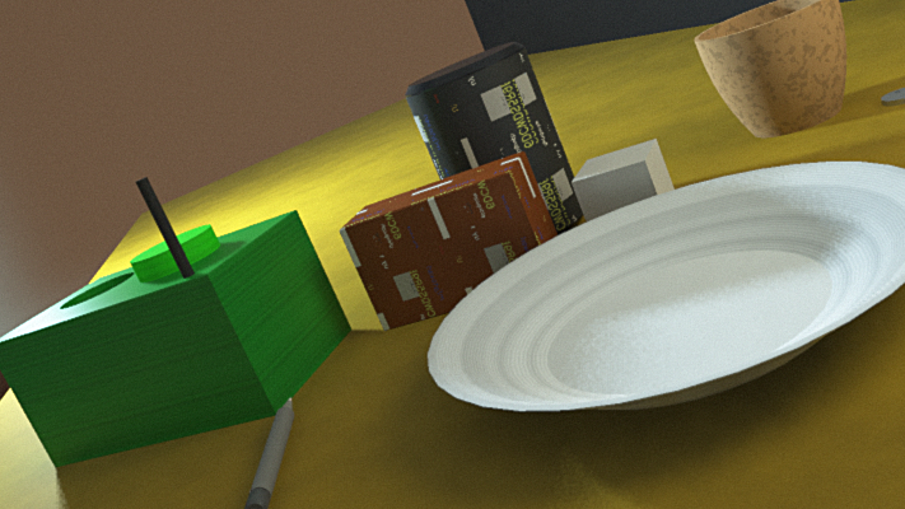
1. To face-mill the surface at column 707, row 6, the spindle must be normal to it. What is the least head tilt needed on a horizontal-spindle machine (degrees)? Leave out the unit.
0
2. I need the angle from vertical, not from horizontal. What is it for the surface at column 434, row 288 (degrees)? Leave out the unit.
0
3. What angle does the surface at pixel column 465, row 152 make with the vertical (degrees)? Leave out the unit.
0
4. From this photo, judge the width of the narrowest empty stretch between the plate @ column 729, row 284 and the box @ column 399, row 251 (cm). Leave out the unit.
1.3
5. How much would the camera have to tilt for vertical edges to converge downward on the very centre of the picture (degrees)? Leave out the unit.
75
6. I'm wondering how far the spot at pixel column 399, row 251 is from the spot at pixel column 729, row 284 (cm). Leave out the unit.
17.2
